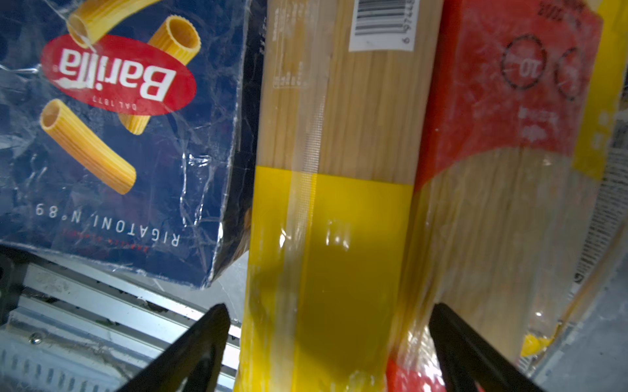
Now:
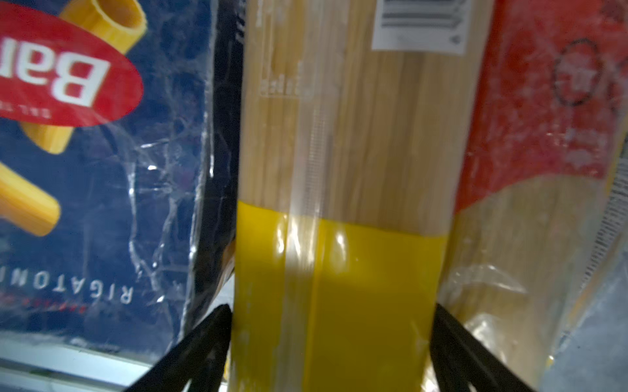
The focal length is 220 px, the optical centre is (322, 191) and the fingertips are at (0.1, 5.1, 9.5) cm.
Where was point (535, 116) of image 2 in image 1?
[489, 98]
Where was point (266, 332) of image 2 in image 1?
[273, 264]
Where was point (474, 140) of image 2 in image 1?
[439, 118]
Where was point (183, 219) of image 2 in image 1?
[218, 182]
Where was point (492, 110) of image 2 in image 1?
[452, 94]
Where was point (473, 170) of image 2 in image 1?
[439, 143]
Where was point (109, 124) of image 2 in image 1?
[173, 113]
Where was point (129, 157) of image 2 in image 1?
[184, 136]
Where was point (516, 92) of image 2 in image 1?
[470, 79]
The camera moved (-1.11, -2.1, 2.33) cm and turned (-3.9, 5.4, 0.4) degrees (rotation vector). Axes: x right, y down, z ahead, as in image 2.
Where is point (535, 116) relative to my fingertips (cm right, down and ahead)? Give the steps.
Match in image 1: (489, 98)
Lens distortion: small
Corrected for the turn = (489, 98) rotated by (3.9, -5.4, -0.4) degrees = (462, 85)
Shift in x = 462 - 535 = -73 px
Pixels from centre = 462 - 322 = 140 px
Depth = (focal length · move right - pixels from centre · move ahead) / shift = (220 · (-1.11) - 140 · 2.33) / (-73) = (-244.2 - 326.2) / (-73) = -570.4 / (-73) = 7.8 cm
Right of the camera ≈ 7.6 cm
Down from the camera ≈ -2.5 cm
From the fingertips = (right, down, depth) - fingertips = (7.6, -2.5, 7.8) - (0.1, 5.1, 9.5) = (7.5, -7.6, -1.7) cm
Is that point where the fingertips would close? no
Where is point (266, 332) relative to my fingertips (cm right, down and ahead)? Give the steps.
Match in image 1: (273, 264)
Lens distortion: small
Corrected for the turn = (273, 264) rotated by (3.9, -5.4, -0.4) degrees = (252, 250)
Shift in y = 250 - 332 = -82 px
Pixels from centre = 250 - 191 = 59 px
Depth = (focal length · move down - pixels from centre · move ahead) / shift = (220 · (-2.1) - 59 · 2.33) / (-82) = (-462 - 137.47) / (-82) = -599.47 / (-82) = 7.3 cm
Right of the camera ≈ -1.9 cm
Down from the camera ≈ 4.4 cm
From the fingertips = (right, down, depth) - fingertips = (-1.9, 4.4, 7.3) - (0.1, 5.1, 9.5) = (-2.0, -0.7, -2.2) cm
Is that point where the fingertips would close? maybe
